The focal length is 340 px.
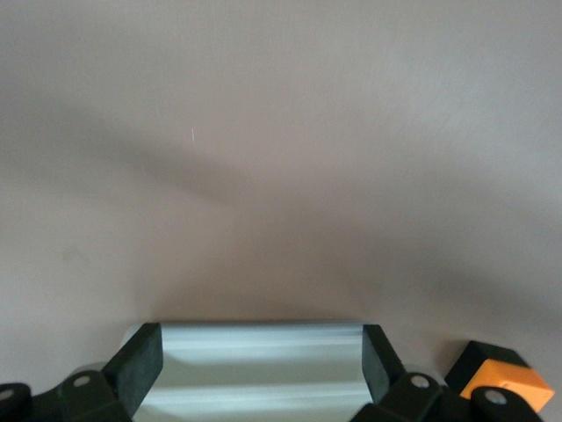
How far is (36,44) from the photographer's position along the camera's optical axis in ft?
0.892

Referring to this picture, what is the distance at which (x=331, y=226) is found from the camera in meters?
0.355

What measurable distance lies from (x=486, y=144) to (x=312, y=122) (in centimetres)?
17.4

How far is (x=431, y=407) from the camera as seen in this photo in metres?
0.097

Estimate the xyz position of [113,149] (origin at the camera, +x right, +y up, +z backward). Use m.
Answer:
(-0.155, 0.059, -0.309)

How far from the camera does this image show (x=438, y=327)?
42.3 centimetres

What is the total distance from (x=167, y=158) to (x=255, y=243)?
121mm

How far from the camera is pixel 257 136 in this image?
313 mm

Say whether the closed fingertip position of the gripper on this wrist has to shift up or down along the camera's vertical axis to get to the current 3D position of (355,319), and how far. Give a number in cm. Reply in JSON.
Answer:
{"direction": "down", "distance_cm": 6.3}

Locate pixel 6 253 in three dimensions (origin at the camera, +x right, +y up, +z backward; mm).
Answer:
(-281, -39, -343)

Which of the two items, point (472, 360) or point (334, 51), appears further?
point (472, 360)

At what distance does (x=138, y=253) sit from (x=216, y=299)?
9.8 cm

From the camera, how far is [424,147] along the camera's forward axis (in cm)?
32.8

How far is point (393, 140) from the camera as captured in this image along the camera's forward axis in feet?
1.059

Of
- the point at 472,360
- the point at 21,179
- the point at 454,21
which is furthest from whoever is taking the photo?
the point at 472,360

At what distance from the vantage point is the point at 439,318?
0.417 metres

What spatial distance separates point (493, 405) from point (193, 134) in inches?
11.23

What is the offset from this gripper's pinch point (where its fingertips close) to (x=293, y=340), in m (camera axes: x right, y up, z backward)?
(0.022, -0.081, -0.223)

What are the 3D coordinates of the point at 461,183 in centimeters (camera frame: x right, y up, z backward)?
(18.1, 3.2, -34.6)

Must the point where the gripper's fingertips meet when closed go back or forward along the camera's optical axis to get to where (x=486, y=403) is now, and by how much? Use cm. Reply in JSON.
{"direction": "back", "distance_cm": 6.9}

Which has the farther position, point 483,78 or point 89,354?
point 89,354

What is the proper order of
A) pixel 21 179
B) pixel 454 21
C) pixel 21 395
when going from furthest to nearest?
pixel 21 179, pixel 454 21, pixel 21 395

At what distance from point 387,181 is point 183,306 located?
25.9 centimetres

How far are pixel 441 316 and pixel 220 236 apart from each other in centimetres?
28.5

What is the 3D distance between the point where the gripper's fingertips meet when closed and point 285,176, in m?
0.193

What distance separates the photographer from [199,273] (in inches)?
14.44

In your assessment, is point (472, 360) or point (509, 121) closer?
point (509, 121)
